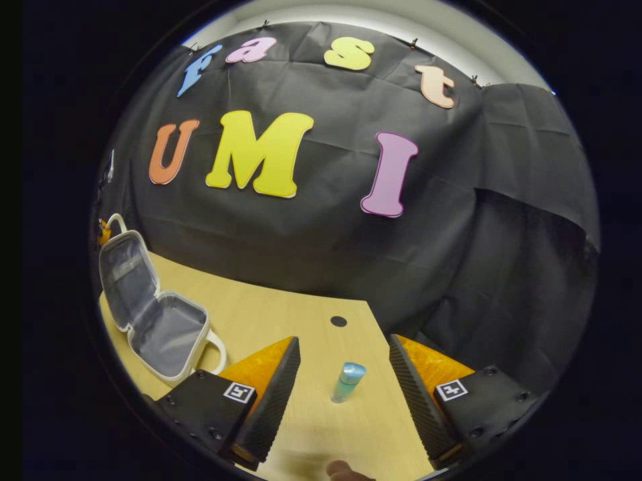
**Question:** Measure the spot at column 350, row 137 to the spot at column 352, row 376, straight line. Give it in cm.
**Answer:** 78.3 centimetres

**Question:** What is the Euclidean distance between the spot at column 429, row 246 and the spot at column 513, row 234 in cm?
**Answer:** 38.6 centimetres

**Question:** I'd like the distance from the camera to the spot at column 493, row 376. Give it in cm.
**Answer:** 5.5 centimetres

**Question:** What's the z-distance of the spot at column 429, row 246 from the camera in cm?
**Answer:** 82.0 centimetres

**Question:** What distance separates the spot at column 198, row 262 from the spot at column 493, row 376 in cm?
**Answer:** 91.8 centimetres

**Question:** Find the distance between the spot at column 513, row 234 and the camera. Give it in cm.
**Answer:** 64.1 centimetres

**Question:** Quick sanity check: the spot at column 386, row 216 more than 33 centimetres out from the camera?
**Answer:** yes

